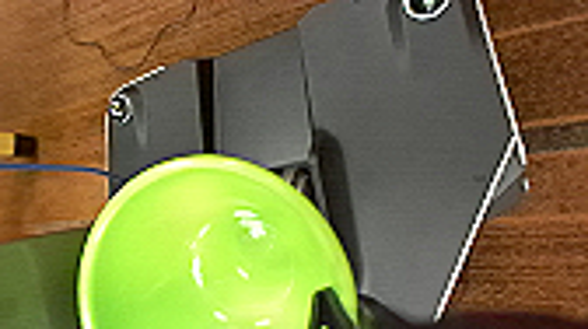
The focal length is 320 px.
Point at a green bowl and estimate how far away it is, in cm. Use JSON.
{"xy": [218, 250], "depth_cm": 15.5}
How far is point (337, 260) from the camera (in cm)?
11.4
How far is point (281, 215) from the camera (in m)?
0.133
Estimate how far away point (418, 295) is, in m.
0.354
